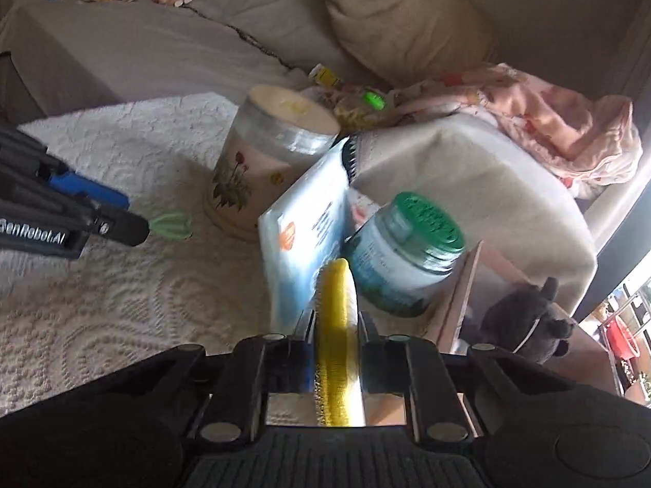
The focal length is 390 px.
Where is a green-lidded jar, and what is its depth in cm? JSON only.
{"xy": [407, 249], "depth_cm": 26.2}
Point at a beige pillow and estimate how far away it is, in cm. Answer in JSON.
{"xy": [396, 19], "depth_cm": 84.6}
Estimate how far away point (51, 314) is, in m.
0.162
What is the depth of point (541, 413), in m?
0.057
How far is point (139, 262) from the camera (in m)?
0.222
